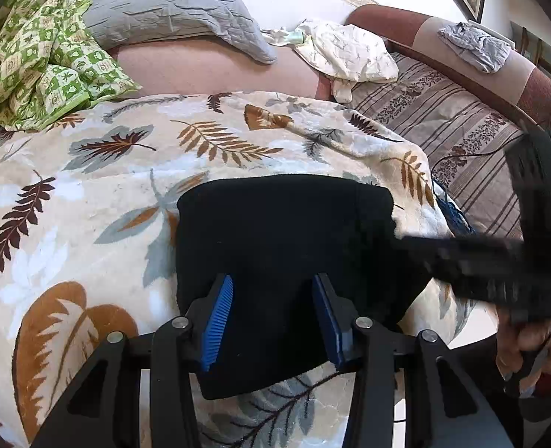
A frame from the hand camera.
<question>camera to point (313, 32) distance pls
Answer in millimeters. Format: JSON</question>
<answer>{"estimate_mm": 588}</answer>
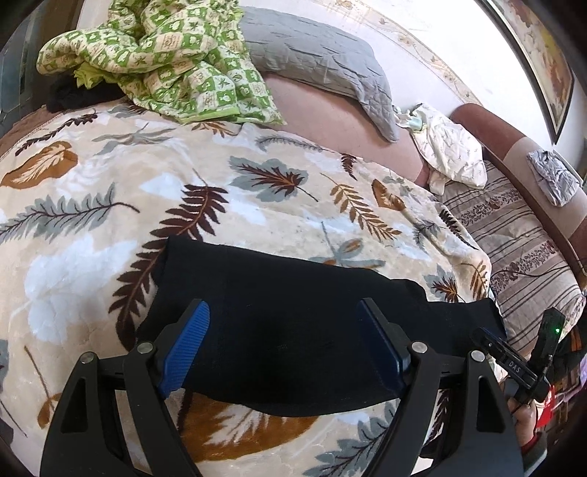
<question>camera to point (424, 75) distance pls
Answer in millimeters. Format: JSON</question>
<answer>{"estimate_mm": 670}</answer>
